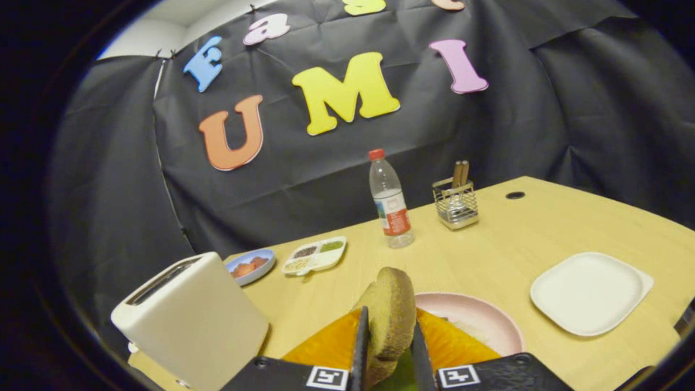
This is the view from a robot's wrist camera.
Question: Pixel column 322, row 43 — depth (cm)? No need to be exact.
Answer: 77

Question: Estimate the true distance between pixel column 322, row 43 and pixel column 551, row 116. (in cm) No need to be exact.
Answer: 105

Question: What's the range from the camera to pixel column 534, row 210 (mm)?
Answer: 404

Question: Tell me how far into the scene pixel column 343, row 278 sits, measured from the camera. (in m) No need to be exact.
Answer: 0.42

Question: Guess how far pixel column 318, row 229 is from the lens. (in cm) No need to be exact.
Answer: 88

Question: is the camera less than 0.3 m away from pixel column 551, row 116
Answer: Nope.

